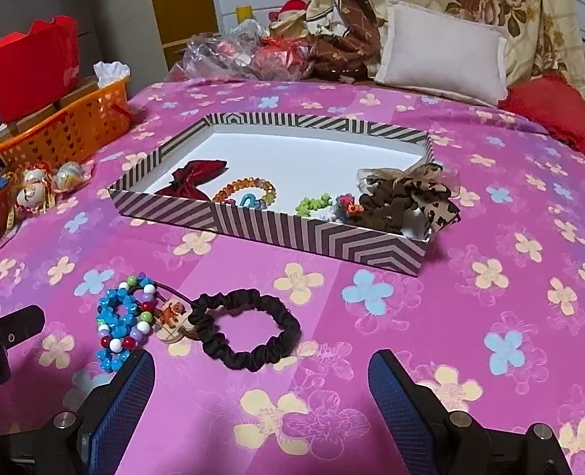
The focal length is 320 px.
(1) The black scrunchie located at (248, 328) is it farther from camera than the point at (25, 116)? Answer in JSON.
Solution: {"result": false}
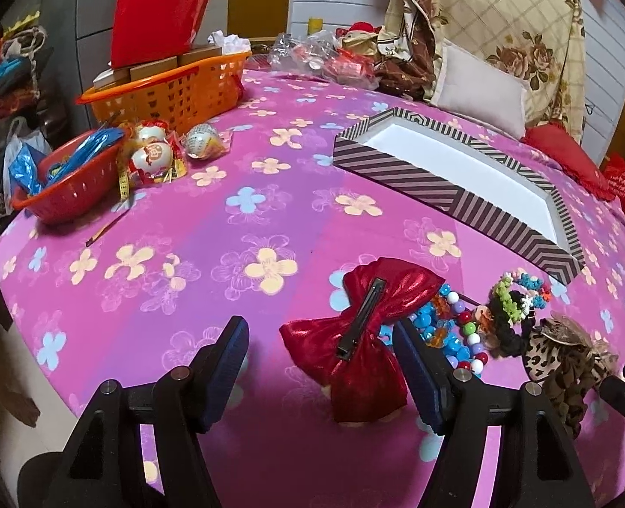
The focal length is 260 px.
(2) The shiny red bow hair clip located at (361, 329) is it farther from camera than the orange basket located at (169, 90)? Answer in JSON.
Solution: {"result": false}
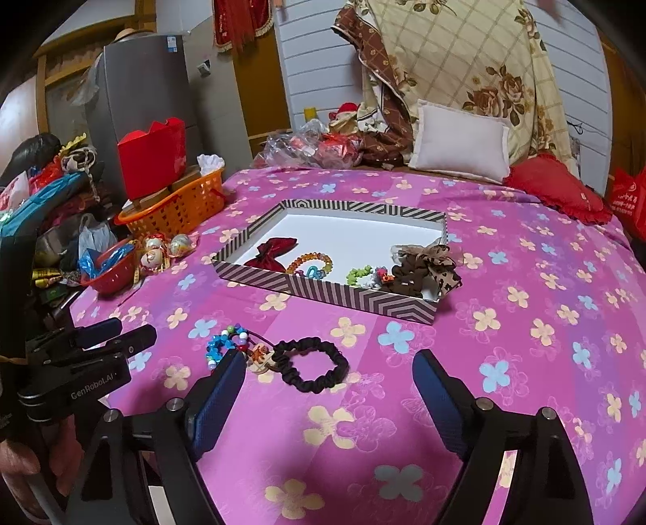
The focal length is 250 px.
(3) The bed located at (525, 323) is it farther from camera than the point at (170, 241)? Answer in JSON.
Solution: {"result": false}
